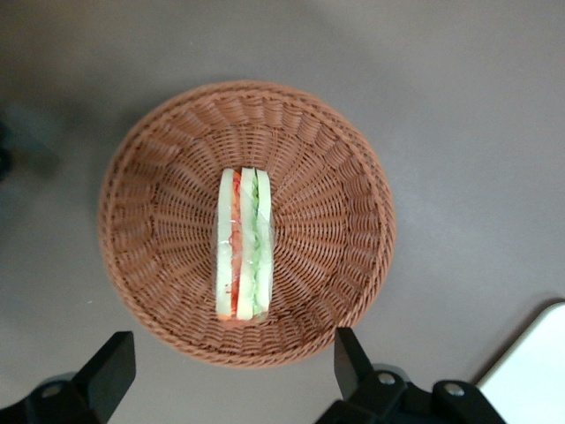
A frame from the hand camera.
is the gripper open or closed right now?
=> it's open
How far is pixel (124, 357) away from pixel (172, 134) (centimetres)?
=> 25.0
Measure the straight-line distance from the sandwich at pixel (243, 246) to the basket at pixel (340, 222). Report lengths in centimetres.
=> 12.7
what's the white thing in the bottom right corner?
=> a flat white object with a rounded corner, only partly in view
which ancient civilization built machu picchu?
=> machu picchu was built by the inca in the 15th century.
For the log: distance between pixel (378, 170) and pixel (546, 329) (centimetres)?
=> 31.7
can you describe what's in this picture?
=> a wrapped sandwich with white bread and red and green fillings sits in a round brown woven basket on a plain grey surface, with black gripper fingers at the bottom edge.
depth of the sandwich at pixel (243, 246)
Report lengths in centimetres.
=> 30.3
